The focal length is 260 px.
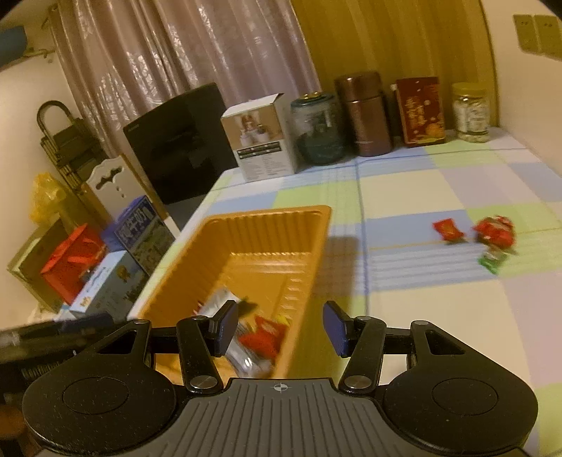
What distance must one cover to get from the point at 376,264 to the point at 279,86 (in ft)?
4.444

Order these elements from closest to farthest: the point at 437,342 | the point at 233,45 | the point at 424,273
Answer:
the point at 437,342 → the point at 424,273 → the point at 233,45

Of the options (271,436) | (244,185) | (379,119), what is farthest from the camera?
(244,185)

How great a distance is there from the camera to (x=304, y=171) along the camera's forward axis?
614 mm

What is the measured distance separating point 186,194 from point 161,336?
0.964m

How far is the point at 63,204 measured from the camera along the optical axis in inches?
53.08

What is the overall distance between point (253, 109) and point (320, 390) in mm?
576

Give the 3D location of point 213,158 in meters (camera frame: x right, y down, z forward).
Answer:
(-0.229, -0.291, 0.854)

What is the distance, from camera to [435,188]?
405 mm

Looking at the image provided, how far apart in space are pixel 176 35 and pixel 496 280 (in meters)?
1.829

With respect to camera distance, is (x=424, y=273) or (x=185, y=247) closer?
(x=424, y=273)

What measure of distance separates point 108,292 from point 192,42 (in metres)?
1.463

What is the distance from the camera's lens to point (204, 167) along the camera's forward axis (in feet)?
2.849

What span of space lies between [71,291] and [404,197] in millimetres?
1245

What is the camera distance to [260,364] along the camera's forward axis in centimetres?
24.8

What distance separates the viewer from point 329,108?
1.738ft

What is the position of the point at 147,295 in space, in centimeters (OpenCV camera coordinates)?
(-24.0, 9.5, 42.9)

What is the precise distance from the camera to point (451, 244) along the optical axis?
30.3cm

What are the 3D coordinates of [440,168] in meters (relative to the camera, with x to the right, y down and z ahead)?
(0.327, -0.152, 0.447)

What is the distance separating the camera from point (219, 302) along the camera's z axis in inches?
13.32

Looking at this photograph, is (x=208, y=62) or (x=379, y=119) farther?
(x=208, y=62)

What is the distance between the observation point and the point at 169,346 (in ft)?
0.278

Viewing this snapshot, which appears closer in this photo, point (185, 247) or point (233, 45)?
point (185, 247)
